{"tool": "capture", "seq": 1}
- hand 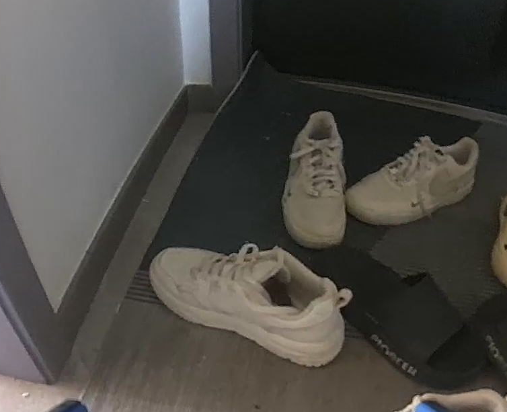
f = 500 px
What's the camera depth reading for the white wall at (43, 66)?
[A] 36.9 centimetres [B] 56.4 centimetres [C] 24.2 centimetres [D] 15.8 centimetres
B

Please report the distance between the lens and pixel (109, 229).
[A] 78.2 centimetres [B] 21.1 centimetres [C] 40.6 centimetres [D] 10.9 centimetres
A

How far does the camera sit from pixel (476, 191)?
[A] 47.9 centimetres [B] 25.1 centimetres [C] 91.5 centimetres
C

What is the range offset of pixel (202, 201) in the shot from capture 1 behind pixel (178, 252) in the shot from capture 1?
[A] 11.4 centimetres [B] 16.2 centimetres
B

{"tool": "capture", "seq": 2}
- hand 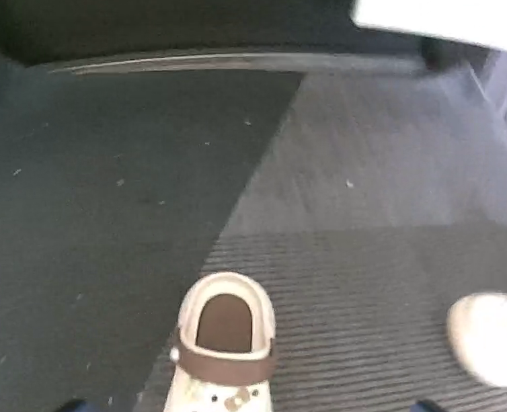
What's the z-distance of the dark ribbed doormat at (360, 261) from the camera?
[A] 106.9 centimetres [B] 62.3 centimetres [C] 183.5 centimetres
B

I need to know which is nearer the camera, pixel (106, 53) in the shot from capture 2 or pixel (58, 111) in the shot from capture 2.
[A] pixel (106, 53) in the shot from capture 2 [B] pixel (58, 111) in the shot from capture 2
B

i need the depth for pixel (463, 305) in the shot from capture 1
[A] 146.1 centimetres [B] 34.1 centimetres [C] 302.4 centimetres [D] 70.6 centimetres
D

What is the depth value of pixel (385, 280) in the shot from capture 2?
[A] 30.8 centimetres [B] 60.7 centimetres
B

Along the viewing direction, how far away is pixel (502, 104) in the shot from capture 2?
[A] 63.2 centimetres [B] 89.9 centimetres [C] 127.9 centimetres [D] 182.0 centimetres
B

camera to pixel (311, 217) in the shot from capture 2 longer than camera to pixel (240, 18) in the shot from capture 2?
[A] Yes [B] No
B

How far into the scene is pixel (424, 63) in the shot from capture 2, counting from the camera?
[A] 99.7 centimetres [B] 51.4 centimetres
A

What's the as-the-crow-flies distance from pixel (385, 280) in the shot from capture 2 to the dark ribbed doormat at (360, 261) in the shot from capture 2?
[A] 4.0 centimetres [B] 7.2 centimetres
A

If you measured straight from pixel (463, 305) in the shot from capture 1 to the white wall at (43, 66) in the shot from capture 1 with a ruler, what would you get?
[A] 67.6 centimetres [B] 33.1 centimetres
A

